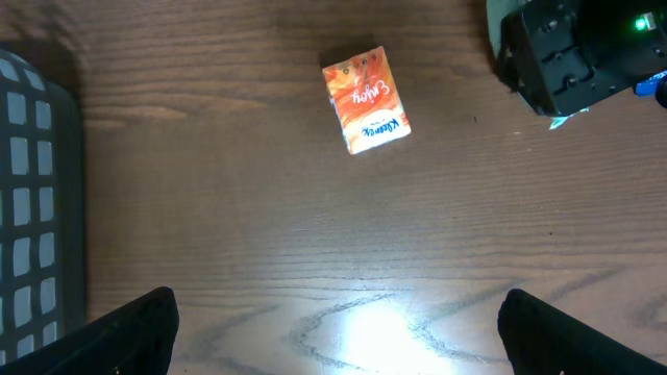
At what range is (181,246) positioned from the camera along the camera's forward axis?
31.5 cm

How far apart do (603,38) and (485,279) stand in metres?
0.204

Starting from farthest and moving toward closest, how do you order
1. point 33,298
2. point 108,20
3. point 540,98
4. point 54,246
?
1. point 108,20
2. point 54,246
3. point 33,298
4. point 540,98

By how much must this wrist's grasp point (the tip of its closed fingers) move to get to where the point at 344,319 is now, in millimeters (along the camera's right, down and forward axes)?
(8, 85, 213)

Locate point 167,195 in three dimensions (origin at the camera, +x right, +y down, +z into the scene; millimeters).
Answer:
(-158, 6, 315)

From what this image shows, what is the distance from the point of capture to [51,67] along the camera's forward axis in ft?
1.047

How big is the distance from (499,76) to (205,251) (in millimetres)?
308

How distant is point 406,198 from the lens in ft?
0.990

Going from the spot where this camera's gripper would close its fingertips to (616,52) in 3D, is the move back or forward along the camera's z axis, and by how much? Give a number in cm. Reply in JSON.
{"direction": "forward", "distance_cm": 7.2}

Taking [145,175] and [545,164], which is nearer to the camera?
[545,164]

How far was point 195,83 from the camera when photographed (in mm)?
311

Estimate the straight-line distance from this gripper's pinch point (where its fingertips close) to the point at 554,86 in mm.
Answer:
180

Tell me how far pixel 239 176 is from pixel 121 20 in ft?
0.607

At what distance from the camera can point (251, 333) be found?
0.313 m

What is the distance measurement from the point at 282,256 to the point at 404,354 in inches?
5.58

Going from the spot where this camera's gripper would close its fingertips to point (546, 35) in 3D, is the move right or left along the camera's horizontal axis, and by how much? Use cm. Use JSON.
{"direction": "right", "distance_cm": 11.7}

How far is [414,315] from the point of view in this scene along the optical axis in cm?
30.4

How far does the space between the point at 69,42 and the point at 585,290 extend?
0.524m

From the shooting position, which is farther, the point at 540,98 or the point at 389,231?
the point at 389,231

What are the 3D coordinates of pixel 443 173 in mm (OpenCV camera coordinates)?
(95, -14, 299)

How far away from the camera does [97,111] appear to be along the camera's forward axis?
0.317 metres

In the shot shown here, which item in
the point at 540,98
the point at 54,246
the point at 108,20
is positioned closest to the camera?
the point at 540,98

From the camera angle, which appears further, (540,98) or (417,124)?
(417,124)

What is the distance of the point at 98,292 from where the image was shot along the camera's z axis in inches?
12.63

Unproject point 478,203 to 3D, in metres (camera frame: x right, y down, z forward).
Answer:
(0.126, 0.013, 0.298)

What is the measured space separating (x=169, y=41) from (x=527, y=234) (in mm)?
369

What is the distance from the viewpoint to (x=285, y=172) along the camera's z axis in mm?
308
